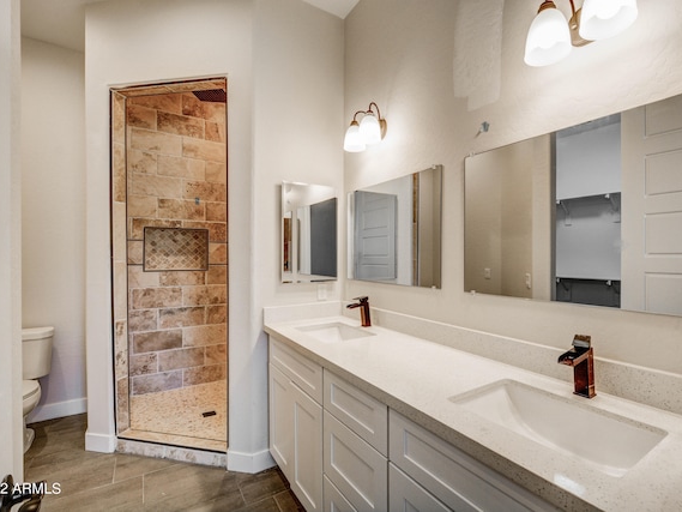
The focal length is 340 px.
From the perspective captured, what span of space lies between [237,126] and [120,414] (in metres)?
2.04

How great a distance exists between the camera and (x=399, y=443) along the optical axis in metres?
1.01

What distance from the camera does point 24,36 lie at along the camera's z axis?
264 cm

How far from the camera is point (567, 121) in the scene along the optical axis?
3.70 feet

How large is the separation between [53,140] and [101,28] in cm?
102

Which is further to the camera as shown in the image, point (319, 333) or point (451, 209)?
point (319, 333)

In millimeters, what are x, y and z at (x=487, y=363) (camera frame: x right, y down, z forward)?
(581, 426, 1319)

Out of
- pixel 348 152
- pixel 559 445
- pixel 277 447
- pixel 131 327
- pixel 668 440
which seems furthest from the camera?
pixel 131 327

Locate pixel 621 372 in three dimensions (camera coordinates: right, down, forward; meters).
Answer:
(0.84, 0.35, 0.98)

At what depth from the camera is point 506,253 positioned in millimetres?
1319

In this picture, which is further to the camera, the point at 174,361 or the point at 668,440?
the point at 174,361

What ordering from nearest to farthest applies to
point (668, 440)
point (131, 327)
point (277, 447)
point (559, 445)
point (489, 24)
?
point (668, 440) < point (559, 445) < point (489, 24) < point (277, 447) < point (131, 327)

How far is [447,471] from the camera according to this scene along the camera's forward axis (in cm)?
85

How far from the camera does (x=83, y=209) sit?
9.32 feet

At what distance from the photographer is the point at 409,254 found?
5.95 feet

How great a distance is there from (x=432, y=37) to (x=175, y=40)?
1.57 m

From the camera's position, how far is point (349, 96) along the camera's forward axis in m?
2.34

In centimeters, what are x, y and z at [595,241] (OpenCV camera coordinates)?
(81, -5, 104)

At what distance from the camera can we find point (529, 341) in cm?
124

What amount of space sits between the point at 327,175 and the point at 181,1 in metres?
1.36

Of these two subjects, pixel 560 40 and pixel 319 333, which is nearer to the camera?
pixel 560 40

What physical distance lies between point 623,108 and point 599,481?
1.02 metres

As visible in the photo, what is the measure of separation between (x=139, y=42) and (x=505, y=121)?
2.25 m
